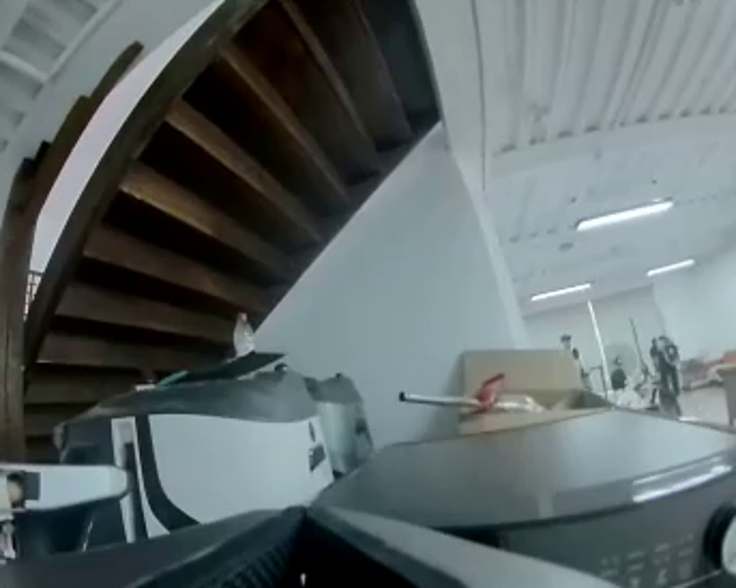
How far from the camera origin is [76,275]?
39.55 inches

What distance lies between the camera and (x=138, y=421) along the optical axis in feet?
1.697

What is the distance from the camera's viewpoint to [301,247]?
1959mm

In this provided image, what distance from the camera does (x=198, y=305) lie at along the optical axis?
163.0 centimetres

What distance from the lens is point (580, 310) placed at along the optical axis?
4892 mm

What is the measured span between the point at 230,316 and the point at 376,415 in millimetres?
1081

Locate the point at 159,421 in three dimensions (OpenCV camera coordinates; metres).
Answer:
(-0.410, 0.246, 0.518)

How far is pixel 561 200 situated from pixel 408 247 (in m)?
2.422

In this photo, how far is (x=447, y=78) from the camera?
1.531 metres

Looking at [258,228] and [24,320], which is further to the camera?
[258,228]

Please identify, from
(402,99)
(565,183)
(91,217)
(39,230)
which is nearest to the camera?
(91,217)

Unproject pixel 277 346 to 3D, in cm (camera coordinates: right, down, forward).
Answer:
(-55.4, 32.0, 191.1)

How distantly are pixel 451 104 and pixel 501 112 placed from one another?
2.172ft

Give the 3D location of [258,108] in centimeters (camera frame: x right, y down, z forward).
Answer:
(-40.0, -74.3, 116.0)

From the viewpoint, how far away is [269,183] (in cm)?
146.3

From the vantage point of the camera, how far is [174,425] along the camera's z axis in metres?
0.517

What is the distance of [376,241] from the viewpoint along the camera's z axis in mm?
1939

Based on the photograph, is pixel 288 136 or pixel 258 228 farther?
pixel 258 228

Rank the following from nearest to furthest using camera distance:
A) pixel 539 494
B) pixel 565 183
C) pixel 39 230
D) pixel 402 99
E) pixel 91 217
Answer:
pixel 539 494
pixel 91 217
pixel 39 230
pixel 402 99
pixel 565 183

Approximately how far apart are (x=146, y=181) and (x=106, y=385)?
44.65 inches

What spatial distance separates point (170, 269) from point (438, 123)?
5.790 feet

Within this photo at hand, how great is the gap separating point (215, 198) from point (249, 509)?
1287 millimetres
